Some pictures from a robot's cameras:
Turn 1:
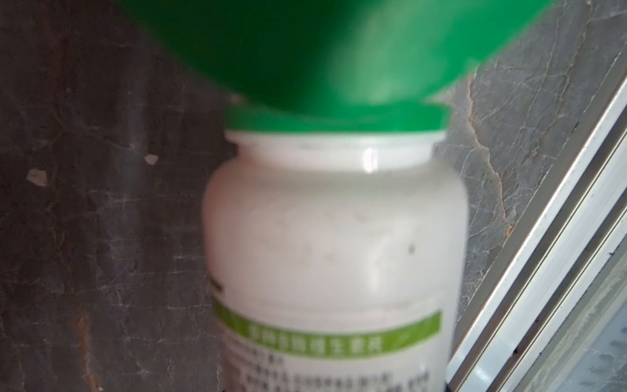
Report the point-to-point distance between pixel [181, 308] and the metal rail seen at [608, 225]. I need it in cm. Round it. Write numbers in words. Twenty-three centimetres.
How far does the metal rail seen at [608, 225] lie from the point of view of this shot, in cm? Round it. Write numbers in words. Sixteen centimetres.
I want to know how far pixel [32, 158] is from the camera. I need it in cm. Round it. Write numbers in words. Thirteen centimetres.
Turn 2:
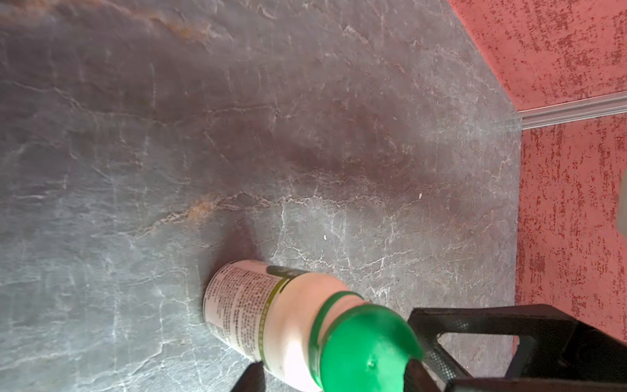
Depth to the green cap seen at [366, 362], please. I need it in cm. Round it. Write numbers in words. Eleven centimetres.
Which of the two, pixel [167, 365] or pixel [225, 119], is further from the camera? Pixel [225, 119].
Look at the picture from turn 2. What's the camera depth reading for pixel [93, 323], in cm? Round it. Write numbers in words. Sixteen centimetres.
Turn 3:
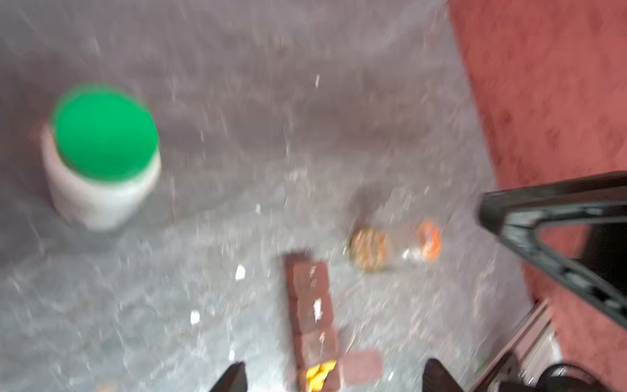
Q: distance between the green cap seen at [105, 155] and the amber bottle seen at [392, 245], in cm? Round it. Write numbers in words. Twenty-five centimetres.
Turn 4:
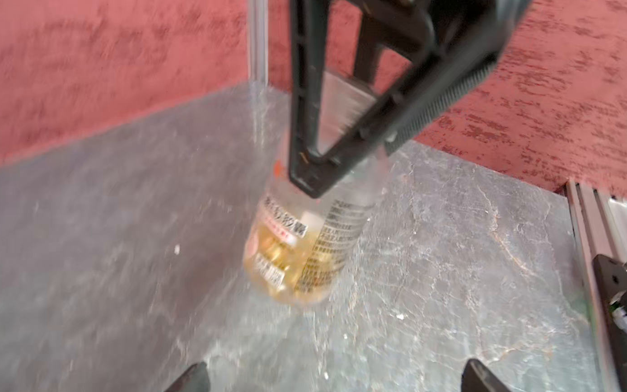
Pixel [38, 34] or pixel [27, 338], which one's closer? Pixel [27, 338].
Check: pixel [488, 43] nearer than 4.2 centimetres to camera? No.
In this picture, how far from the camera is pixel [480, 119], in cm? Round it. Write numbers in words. Fifty-nine centimetres.
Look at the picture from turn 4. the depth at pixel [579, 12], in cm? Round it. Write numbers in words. Forty-five centimetres.
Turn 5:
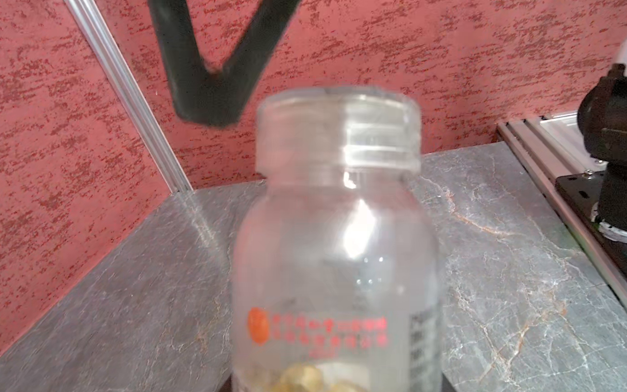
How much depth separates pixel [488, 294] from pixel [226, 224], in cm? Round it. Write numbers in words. Twenty-seven centimetres.
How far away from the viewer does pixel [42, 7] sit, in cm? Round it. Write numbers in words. Fifty-six centimetres.
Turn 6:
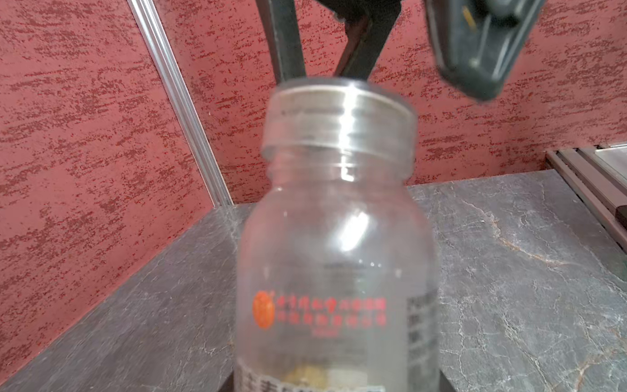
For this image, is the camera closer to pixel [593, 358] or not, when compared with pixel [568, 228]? Yes.
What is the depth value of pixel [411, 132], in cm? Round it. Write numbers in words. Seven centimetres.
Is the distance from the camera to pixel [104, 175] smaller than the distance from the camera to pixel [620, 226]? No.
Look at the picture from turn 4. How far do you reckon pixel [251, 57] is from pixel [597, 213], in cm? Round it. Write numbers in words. Seventy-eight centimetres.
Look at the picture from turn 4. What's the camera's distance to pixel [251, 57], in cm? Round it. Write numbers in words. Seventy-eight centimetres.
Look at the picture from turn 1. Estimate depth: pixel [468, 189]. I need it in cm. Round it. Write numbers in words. Fourteen centimetres.
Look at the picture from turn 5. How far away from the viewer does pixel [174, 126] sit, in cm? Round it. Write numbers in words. Seventy-three centimetres.
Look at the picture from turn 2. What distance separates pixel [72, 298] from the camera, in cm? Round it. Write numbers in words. Fifteen centimetres.
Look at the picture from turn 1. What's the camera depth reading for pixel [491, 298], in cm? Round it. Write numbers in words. Seventeen centimetres.
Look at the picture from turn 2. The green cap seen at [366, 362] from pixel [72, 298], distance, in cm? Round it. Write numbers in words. Fourteen centimetres.
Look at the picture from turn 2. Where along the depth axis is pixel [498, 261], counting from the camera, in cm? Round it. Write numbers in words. Fifty-seven centimetres.
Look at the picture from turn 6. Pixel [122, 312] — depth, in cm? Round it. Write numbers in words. Forty-seven centimetres.
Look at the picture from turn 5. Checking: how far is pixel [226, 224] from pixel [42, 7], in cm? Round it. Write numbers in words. Forty-seven centimetres.
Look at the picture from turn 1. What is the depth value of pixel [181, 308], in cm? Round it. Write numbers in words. Fifteen centimetres.
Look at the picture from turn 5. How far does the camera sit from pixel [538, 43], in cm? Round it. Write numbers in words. Forty-nine centimetres.
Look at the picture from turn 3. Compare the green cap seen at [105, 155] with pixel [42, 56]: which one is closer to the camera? The green cap seen at [105, 155].
